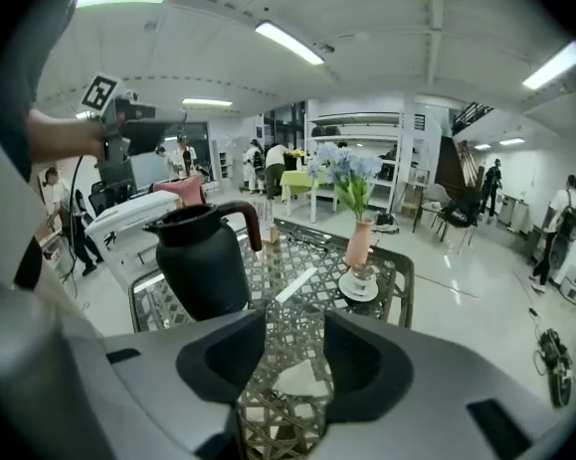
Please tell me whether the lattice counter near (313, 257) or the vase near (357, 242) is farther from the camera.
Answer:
the lattice counter
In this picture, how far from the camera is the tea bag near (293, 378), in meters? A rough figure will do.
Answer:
approx. 0.17 meters
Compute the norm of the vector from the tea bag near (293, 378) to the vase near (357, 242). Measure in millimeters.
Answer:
approx. 298 millimeters
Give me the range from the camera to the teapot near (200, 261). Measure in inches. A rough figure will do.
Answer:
approx. 7 inches
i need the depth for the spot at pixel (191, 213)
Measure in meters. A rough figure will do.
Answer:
approx. 0.23 meters
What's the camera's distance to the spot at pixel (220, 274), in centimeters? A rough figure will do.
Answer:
approx. 20 centimeters
